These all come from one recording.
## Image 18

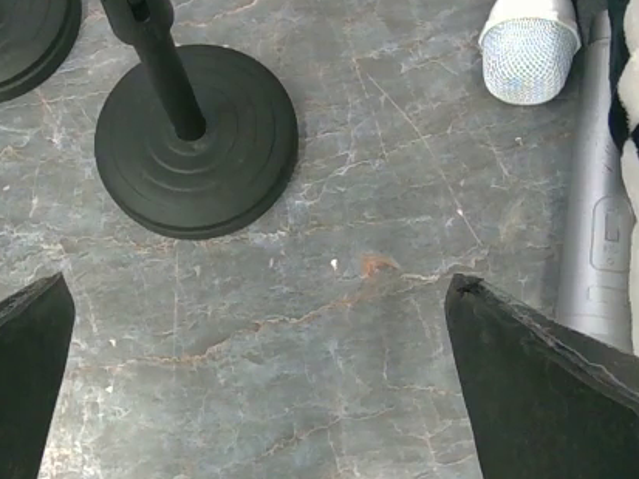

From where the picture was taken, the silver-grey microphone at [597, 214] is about 33.3 centimetres away.
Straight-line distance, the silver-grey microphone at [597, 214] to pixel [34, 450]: 28.6 centimetres.
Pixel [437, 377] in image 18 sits 34.4 centimetres from the camera.
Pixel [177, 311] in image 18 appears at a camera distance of 34.9 centimetres.
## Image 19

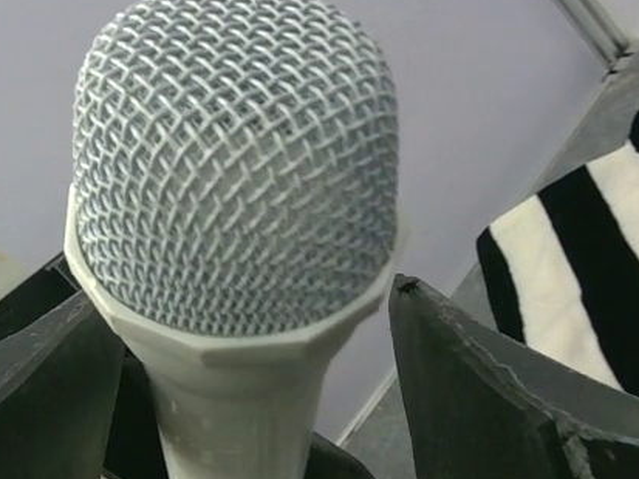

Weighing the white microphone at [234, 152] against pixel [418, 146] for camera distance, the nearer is the white microphone at [234, 152].
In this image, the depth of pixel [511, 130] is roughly 88.1 centimetres.
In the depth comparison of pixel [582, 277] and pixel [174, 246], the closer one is pixel [174, 246].
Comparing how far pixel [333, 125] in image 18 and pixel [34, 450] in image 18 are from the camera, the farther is pixel [333, 125] in image 18.
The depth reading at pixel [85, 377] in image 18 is 34.1 centimetres.
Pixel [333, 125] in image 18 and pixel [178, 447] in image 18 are 18.9 centimetres apart.
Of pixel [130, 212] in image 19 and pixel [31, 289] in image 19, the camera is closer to pixel [130, 212] in image 19.
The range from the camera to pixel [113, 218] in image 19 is 8.5 centimetres.
